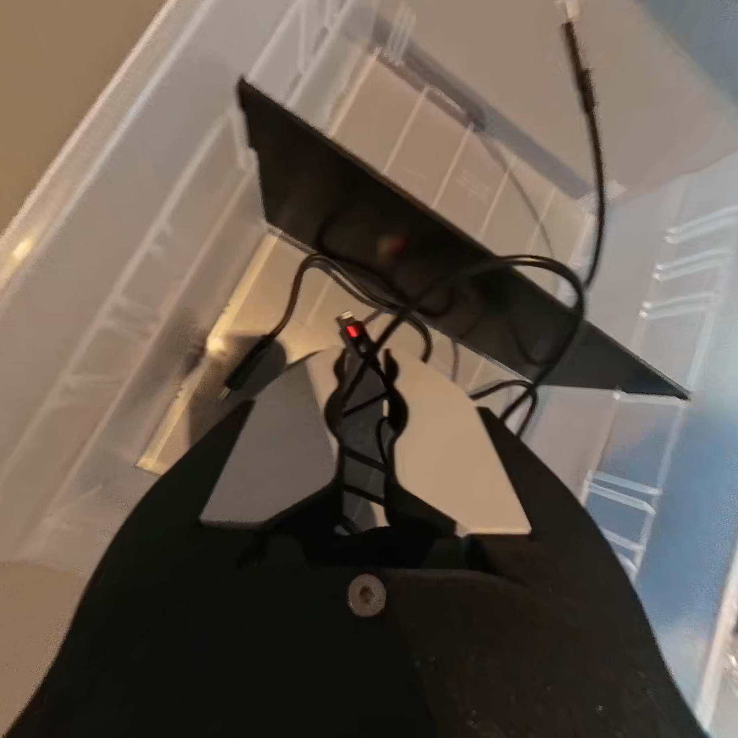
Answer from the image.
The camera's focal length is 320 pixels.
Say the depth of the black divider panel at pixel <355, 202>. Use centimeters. Roughly 11.2 centimeters.
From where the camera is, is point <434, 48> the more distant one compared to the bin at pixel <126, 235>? Yes
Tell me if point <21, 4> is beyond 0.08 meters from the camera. Yes
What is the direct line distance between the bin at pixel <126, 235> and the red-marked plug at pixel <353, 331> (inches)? ~3.9 inches
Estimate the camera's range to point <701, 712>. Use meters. It's roughly 0.100 meters from the lens.
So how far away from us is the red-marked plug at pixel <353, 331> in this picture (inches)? Depth: 6.3 inches.
